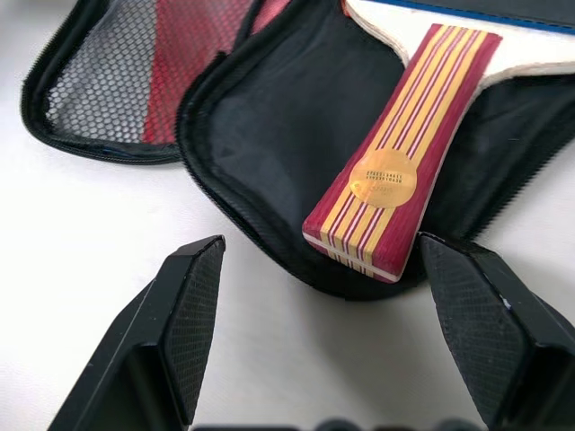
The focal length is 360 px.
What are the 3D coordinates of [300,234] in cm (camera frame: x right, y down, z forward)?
(0.6, 0.7, 12.4)

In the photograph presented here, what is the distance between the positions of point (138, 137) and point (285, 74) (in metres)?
0.073

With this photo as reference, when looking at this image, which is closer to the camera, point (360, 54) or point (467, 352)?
point (467, 352)

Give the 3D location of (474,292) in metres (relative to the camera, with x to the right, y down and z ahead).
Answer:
(0.041, 0.016, 0.074)

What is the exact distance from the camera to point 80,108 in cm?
17.6

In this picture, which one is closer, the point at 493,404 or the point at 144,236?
the point at 493,404

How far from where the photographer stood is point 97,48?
7.40 inches

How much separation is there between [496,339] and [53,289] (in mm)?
162

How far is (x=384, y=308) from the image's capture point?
0.390 ft

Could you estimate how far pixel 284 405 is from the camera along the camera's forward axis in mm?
113

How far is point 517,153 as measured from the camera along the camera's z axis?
0.119 meters

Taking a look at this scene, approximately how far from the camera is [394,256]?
0.101 m

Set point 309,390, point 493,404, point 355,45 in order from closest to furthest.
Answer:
point 493,404
point 309,390
point 355,45

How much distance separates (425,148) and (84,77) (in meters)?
0.173

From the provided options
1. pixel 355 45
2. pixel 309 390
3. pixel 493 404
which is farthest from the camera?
pixel 355 45

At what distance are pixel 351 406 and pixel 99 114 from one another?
0.169 m

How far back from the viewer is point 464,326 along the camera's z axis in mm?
78

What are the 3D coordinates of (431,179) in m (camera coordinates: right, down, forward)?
(0.045, -0.011, 0.107)

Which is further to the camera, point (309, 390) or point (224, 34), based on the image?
point (224, 34)

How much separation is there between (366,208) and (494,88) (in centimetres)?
7.5

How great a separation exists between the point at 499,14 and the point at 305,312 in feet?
0.437

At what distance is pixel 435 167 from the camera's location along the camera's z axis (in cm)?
10.8

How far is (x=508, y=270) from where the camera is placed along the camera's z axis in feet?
0.239
